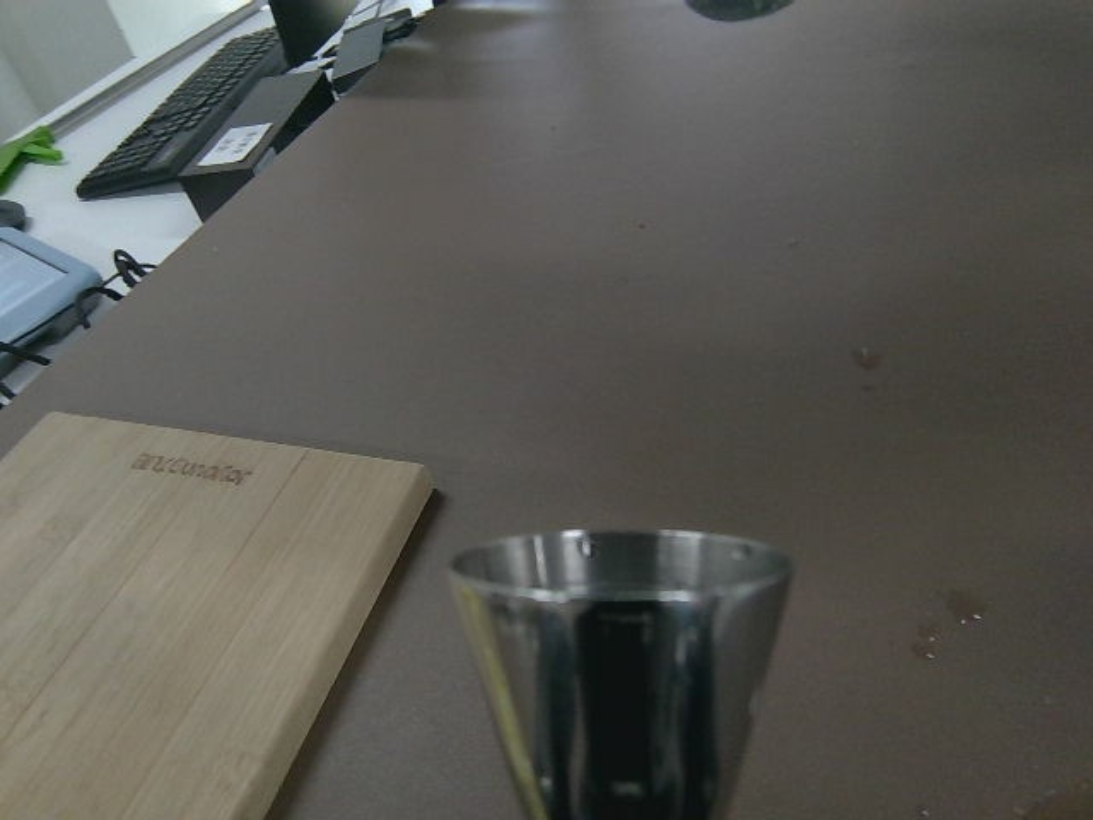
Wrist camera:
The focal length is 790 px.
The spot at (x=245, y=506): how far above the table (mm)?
17
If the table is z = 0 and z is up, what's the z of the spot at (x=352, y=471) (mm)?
17
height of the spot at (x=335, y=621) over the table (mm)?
16
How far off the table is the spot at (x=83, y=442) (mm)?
17
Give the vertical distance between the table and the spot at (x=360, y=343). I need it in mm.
0
